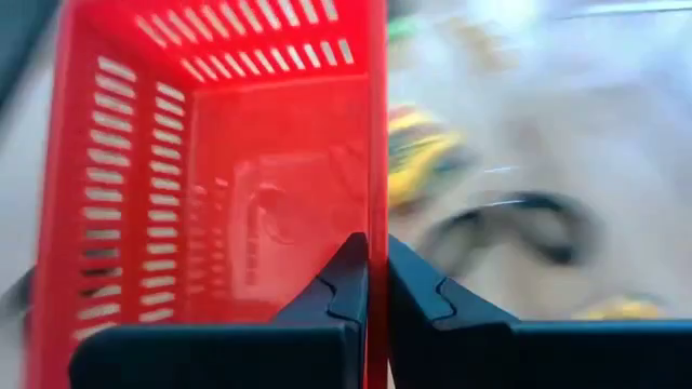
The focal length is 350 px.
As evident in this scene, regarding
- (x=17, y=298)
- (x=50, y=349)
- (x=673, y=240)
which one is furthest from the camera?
(x=673, y=240)

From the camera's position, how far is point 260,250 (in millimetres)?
155

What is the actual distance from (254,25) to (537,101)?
0.252 metres

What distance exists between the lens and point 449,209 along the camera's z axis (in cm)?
23.1

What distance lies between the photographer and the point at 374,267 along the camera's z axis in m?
0.087

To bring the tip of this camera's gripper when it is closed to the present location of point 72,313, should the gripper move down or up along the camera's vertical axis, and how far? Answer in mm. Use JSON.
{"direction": "down", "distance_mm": 22}

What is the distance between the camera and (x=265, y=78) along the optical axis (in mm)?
165

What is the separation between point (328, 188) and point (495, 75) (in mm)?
236

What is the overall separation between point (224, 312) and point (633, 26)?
0.473 metres

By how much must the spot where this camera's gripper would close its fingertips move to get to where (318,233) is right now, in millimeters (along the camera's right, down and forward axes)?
(-22, -1, 42)

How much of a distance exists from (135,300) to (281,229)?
6.3 centimetres

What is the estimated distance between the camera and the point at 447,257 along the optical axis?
211 millimetres

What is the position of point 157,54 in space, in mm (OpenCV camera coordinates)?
(-81, -60, 151)

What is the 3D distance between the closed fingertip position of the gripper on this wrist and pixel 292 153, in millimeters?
71

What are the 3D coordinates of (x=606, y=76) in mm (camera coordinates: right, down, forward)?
(238, -107, 317)

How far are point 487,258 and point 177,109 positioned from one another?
18.8cm

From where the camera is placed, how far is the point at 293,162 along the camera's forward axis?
0.159 meters

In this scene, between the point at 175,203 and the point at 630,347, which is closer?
the point at 630,347

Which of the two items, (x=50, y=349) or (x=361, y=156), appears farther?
(x=361, y=156)

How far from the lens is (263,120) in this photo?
0.164m

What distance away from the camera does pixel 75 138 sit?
12.2cm

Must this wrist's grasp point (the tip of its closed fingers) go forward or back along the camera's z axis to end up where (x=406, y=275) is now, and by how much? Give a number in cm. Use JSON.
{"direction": "back", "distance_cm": 3.3}

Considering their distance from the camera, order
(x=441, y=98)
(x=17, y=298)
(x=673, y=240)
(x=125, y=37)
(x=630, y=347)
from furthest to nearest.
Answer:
(x=441, y=98)
(x=673, y=240)
(x=17, y=298)
(x=125, y=37)
(x=630, y=347)

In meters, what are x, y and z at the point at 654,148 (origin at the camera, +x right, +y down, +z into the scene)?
(0.240, -0.035, 0.269)

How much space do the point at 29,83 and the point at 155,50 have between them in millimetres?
218

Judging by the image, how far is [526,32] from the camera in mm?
352

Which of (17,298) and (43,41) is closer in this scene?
(17,298)
